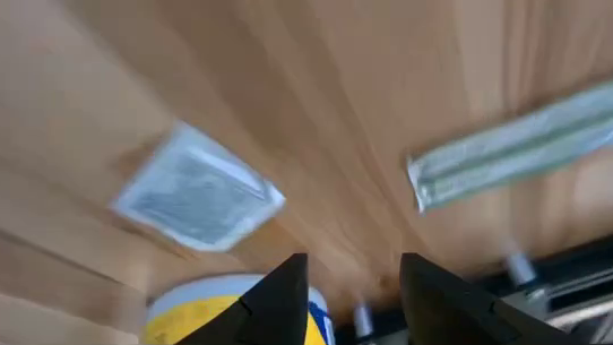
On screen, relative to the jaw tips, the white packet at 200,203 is higher.
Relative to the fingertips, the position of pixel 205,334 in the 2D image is lower.
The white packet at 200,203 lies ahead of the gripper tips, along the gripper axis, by 48 mm.
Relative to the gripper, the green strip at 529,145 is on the right.
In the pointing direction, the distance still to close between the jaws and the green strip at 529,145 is 65 mm.
